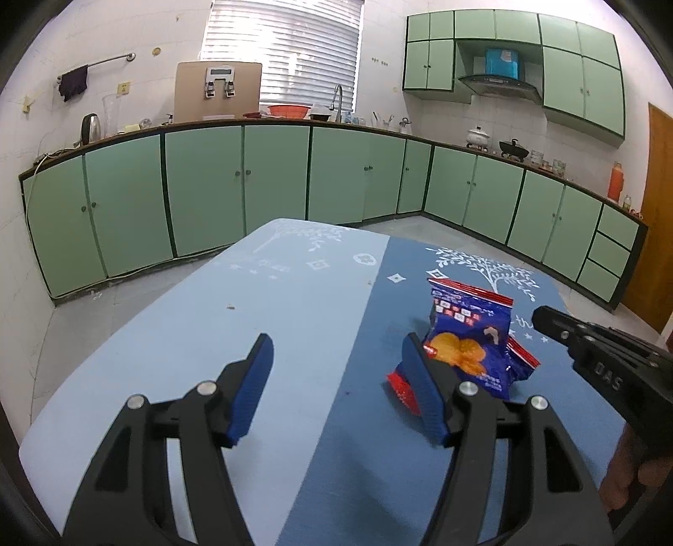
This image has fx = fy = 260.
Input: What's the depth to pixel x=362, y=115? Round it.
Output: 217 centimetres
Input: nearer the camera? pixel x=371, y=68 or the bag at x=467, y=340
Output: The bag at x=467, y=340
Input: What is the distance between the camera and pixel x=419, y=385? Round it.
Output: 9 centimetres
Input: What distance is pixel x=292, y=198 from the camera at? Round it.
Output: 157 centimetres
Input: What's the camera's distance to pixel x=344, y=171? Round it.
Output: 172 centimetres
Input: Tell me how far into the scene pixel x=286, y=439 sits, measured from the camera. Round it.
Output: 14 centimetres
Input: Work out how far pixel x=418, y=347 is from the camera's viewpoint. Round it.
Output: 10 centimetres
